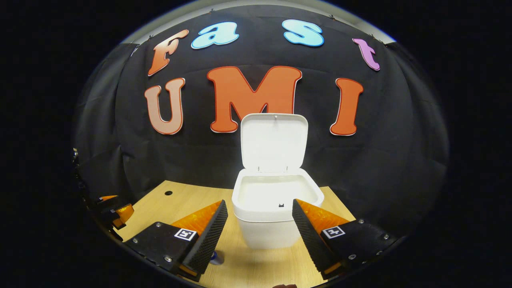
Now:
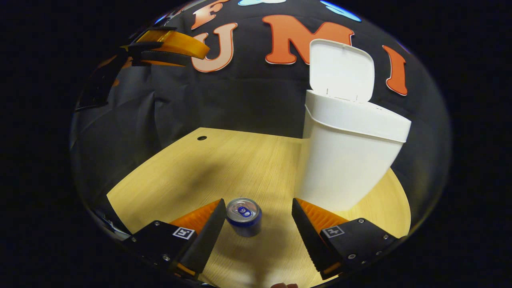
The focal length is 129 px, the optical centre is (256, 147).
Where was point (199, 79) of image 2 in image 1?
[158, 138]
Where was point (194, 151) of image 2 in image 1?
[163, 207]
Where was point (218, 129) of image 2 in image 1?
[181, 184]
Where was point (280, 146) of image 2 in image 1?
hidden
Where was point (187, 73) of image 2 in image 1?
[147, 128]
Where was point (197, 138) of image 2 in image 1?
[165, 193]
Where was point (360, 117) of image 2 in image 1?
[261, 215]
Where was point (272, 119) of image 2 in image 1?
[224, 177]
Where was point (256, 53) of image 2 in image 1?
[202, 120]
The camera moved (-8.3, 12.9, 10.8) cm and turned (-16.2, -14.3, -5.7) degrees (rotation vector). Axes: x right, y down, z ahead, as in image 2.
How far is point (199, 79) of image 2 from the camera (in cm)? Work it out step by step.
In image 1: (158, 138)
Lens distortion: too large to triangulate
Depth ≈ 52.7 cm
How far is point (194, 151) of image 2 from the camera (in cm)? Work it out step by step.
In image 1: (163, 207)
Lens distortion: too large to triangulate
Depth ≈ 53.8 cm
